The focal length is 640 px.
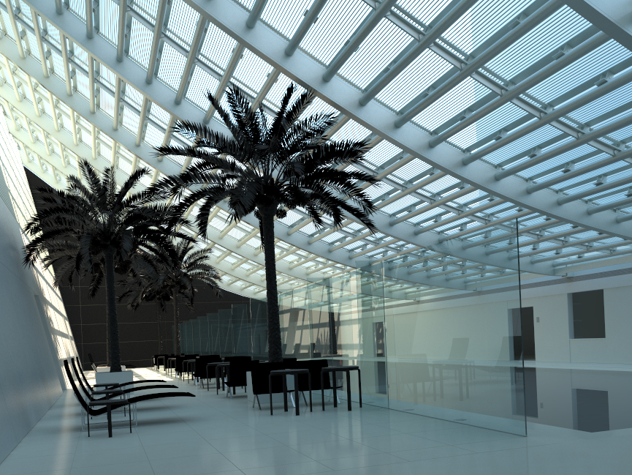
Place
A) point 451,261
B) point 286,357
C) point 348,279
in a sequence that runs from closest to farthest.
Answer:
point 451,261
point 348,279
point 286,357

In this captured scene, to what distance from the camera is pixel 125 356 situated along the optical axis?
41.6 m

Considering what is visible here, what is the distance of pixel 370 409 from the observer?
35.7 feet

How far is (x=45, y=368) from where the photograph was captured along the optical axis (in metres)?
16.3

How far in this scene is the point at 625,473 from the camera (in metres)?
5.22

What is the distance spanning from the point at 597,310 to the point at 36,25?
75.0 ft

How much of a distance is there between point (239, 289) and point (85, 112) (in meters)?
21.1

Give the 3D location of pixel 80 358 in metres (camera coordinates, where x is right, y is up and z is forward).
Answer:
(-15.13, -7.73, 40.76)

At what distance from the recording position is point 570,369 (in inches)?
778

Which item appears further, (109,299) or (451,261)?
(109,299)

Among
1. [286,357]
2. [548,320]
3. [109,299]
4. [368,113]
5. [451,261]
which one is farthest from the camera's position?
[548,320]

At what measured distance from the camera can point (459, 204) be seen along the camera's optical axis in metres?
19.1

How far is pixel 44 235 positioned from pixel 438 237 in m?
12.3

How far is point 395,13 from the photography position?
12129 mm

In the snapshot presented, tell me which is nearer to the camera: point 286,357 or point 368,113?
point 368,113

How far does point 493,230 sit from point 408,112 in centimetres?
685

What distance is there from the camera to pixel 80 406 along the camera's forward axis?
1455cm

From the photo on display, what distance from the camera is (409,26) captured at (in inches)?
482

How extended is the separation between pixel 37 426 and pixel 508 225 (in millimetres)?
8619

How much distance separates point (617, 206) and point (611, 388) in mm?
4798

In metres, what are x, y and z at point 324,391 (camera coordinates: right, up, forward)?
(0.19, -3.33, 13.61)

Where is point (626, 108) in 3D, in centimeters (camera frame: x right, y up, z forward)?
(582, 238, 1231)

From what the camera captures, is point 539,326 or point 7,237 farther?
point 539,326
